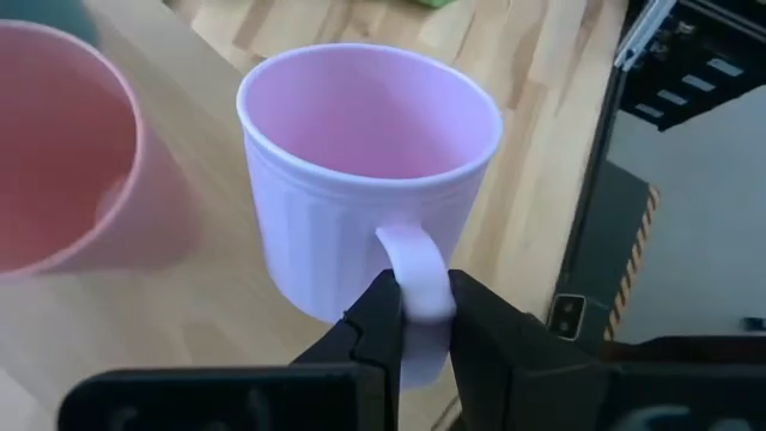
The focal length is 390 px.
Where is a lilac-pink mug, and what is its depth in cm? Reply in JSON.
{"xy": [358, 132], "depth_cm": 17.0}
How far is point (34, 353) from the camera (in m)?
0.195
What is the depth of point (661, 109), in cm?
62.6
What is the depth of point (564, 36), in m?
0.465
